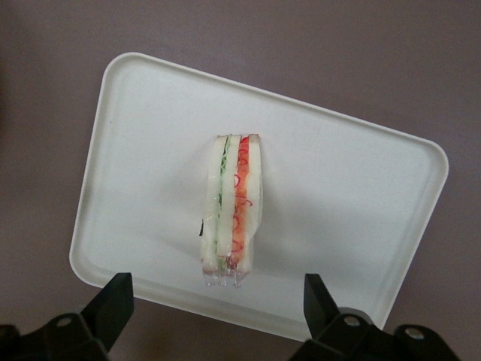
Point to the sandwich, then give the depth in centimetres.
x=234, y=213, 25.5 centimetres
